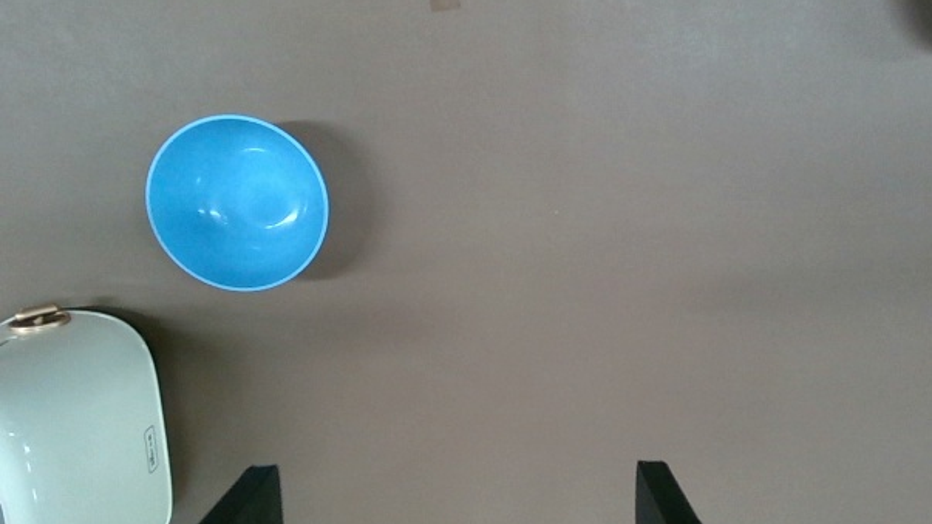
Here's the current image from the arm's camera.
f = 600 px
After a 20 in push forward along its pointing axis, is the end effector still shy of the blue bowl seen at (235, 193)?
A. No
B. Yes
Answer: A. No
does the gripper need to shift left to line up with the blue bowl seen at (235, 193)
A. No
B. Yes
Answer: B. Yes
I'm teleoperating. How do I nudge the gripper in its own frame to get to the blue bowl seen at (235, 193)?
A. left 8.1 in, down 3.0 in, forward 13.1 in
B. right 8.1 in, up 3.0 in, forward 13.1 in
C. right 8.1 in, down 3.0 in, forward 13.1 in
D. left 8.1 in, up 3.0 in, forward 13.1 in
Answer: D. left 8.1 in, up 3.0 in, forward 13.1 in
